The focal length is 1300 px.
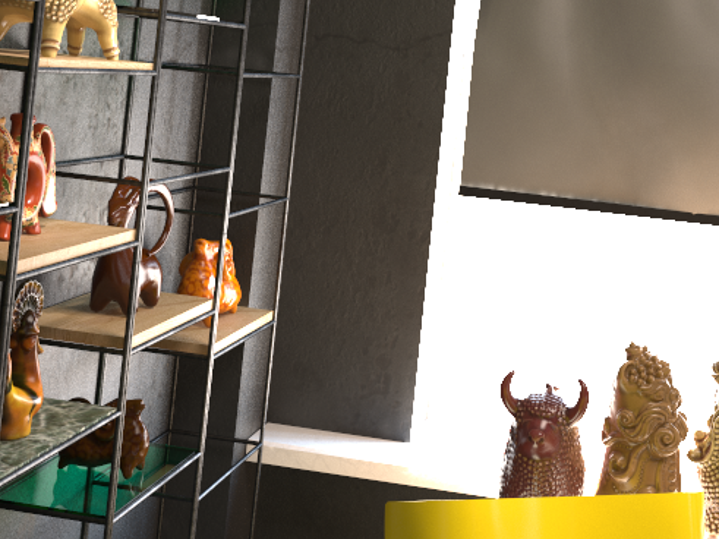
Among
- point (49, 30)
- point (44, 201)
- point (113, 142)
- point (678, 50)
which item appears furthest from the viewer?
point (678, 50)

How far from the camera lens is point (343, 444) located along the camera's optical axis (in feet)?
12.7

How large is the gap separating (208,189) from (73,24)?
1203 millimetres

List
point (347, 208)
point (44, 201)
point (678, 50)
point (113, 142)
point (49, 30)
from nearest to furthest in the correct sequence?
point (49, 30) → point (44, 201) → point (113, 142) → point (678, 50) → point (347, 208)

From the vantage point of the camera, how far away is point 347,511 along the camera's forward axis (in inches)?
158

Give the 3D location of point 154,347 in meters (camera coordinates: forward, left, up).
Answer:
(3.56, 0.53, -0.20)

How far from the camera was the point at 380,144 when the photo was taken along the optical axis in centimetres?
384

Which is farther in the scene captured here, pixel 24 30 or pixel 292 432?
pixel 292 432

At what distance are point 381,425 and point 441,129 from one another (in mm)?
891

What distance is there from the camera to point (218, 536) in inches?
150

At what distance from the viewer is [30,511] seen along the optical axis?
2.77 metres

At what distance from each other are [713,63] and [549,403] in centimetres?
112

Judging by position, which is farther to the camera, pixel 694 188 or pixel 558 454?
pixel 694 188

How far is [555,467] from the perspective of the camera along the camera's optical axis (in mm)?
3161

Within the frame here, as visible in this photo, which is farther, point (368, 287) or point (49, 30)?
point (368, 287)

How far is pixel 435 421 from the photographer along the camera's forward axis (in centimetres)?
420

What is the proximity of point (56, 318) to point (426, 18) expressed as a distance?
1.50m

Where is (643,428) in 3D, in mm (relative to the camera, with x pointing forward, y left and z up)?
(3091, -668, -372)

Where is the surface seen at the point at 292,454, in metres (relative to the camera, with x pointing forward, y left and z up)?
(3.84, 0.18, -0.51)

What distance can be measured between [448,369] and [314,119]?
919 millimetres

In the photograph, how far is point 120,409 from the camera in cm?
269

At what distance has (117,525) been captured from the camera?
11.5ft
